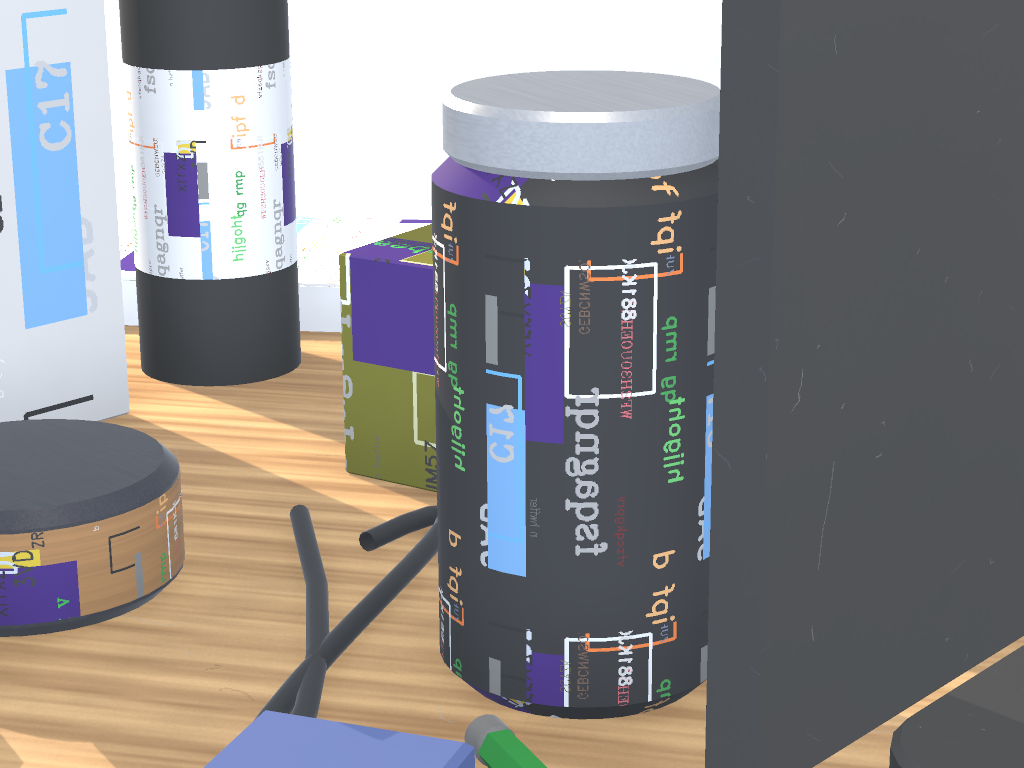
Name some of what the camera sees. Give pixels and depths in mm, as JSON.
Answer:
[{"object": "jar", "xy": [575, 387], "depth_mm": 462}]

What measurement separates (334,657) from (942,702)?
150 mm

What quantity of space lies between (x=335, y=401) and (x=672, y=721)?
275 millimetres

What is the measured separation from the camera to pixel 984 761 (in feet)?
1.47

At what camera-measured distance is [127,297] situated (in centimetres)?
83.2

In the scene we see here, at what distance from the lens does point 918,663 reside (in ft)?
0.93

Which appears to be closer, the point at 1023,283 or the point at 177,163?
the point at 1023,283

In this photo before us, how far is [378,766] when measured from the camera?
37.6cm

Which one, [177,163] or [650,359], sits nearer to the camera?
[650,359]

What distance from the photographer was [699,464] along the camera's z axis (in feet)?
1.57

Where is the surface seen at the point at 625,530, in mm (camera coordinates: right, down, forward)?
(26, 33, 473)

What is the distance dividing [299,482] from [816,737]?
1.321ft

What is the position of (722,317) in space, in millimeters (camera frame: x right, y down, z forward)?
(25, -8, 244)

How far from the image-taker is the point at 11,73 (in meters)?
0.66

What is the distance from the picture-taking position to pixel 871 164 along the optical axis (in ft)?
0.82

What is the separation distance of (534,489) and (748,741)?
0.713ft

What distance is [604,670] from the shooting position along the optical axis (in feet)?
1.58

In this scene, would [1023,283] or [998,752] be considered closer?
[1023,283]
